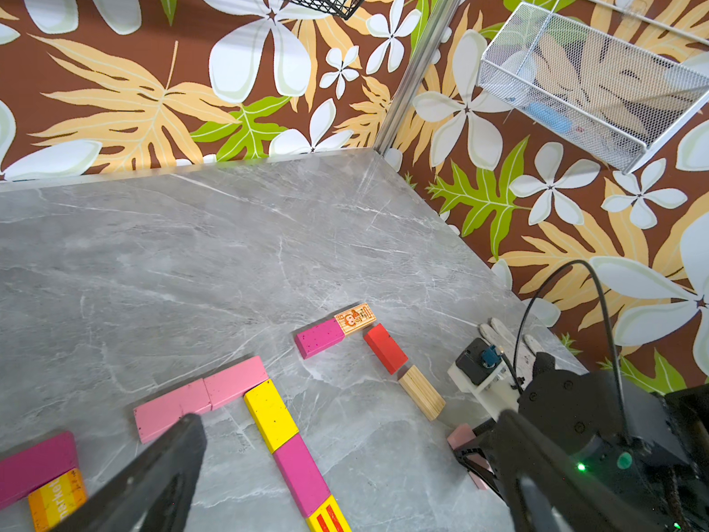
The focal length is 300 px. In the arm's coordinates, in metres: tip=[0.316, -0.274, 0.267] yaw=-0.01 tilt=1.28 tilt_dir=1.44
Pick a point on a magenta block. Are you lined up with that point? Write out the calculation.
Magenta block: at (294, 460)
Spot straight below the gripper: (240, 527)
Error right in the picture ≈ 0.038 m
Error up in the picture ≈ 0.047 m
Picture right, in the arm's axes = (cos(yaw), sin(yaw)) = (cos(-0.01), sin(-0.01)) = (1.000, -0.010)
Picture up, in the arm's axes = (-sin(yaw), cos(yaw)) = (0.010, 1.000)
Move = error right · picture right + error up · picture up = 0.038 · (1.000, -0.010) + 0.047 · (0.010, 1.000) = (0.038, 0.047) m
New position = tip + move = (0.316, -0.274) + (0.038, 0.047) = (0.354, -0.227) m
Length of the move = √(0.038² + 0.047²) = 0.060 m
Lined up (within 0.02 m)? 0.060 ≥ 0.02, so no
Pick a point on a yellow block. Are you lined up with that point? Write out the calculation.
Yellow block: at (273, 418)
Spot straight below the gripper: (240, 527)
Error right in the picture ≈ 0.011 m
Error up in the picture ≈ 0.079 m
Picture right, in the arm's axes = (cos(yaw), sin(yaw)) = (cos(-0.01), sin(-0.01)) = (1.000, -0.010)
Picture up, in the arm's axes = (-sin(yaw), cos(yaw)) = (0.010, 1.000)
Move = error right · picture right + error up · picture up = 0.011 · (1.000, -0.010) + 0.079 · (0.010, 1.000) = (0.012, 0.079) m
New position = tip + move = (0.316, -0.274) + (0.012, 0.079) = (0.328, -0.195) m
Length of the move = √(0.012² + 0.079²) = 0.080 m
Lined up (within 0.02 m)? 0.080 ≥ 0.02, so no
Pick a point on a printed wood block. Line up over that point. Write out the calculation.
Printed wood block: at (429, 400)
Spot straight below the gripper: (240, 527)
Error right in the picture ≈ 0.203 m
Error up in the picture ≈ 0.123 m
Picture right, in the arm's axes = (cos(yaw), sin(yaw)) = (cos(-0.01), sin(-0.01)) = (1.000, -0.010)
Picture up, in the arm's axes = (-sin(yaw), cos(yaw)) = (0.010, 1.000)
Move = error right · picture right + error up · picture up = 0.203 · (1.000, -0.010) + 0.123 · (0.010, 1.000) = (0.204, 0.121) m
New position = tip + move = (0.316, -0.274) + (0.204, 0.121) = (0.520, -0.153) m
Length of the move = √(0.204² + 0.121²) = 0.237 m
Lined up already (within 0.02 m)? 0.237 ≥ 0.02, so no
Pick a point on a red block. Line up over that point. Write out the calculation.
Red block: at (378, 338)
Spot straight below the gripper: (240, 527)
Error right in the picture ≈ 0.136 m
Error up in the picture ≈ 0.192 m
Picture right, in the arm's axes = (cos(yaw), sin(yaw)) = (cos(-0.01), sin(-0.01)) = (1.000, -0.010)
Picture up, in the arm's axes = (-sin(yaw), cos(yaw)) = (0.010, 1.000)
Move = error right · picture right + error up · picture up = 0.136 · (1.000, -0.010) + 0.192 · (0.010, 1.000) = (0.138, 0.191) m
New position = tip + move = (0.316, -0.274) + (0.138, 0.191) = (0.454, -0.083) m
Length of the move = √(0.138² + 0.191²) = 0.236 m
Lined up already (within 0.02 m)? 0.236 ≥ 0.02, so no
